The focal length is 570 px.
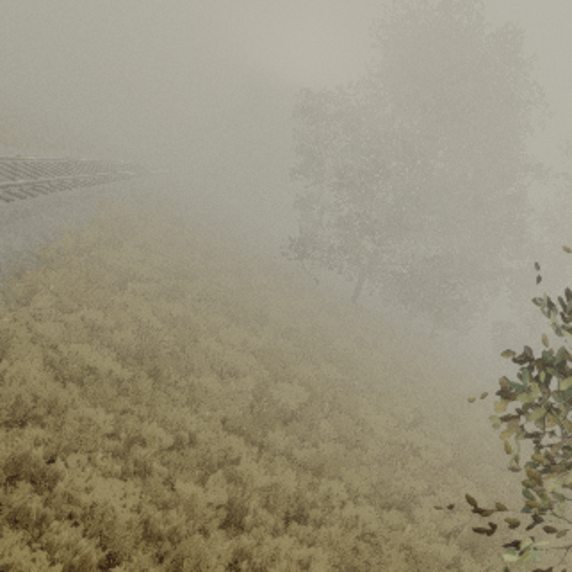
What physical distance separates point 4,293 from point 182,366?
10.8ft

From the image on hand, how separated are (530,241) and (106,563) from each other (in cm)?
3470

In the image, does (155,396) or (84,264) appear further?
(84,264)

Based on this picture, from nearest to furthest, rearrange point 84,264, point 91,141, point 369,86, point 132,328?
point 132,328
point 84,264
point 369,86
point 91,141

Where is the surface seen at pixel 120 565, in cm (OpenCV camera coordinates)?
(-162, 280, 569)

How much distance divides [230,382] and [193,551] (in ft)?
20.5

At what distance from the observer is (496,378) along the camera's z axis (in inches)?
1308

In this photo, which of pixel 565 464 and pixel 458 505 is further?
pixel 458 505

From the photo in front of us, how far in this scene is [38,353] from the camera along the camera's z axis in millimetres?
9076

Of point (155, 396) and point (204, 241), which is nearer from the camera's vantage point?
point (155, 396)

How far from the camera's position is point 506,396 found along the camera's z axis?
6044mm

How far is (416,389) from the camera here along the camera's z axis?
20.0 meters

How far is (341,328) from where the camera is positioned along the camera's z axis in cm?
2451

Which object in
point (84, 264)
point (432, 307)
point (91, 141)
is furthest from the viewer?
point (91, 141)

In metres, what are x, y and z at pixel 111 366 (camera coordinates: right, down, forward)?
(-2.67, 1.33, 9.53)

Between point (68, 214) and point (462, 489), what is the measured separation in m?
15.0

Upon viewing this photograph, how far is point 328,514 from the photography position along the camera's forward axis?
8056 millimetres

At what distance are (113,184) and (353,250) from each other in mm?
13476

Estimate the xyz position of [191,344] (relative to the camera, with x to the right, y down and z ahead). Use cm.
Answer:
(-191, 132, 1259)

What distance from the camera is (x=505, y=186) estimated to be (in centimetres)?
3095

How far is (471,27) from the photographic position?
29.2 metres
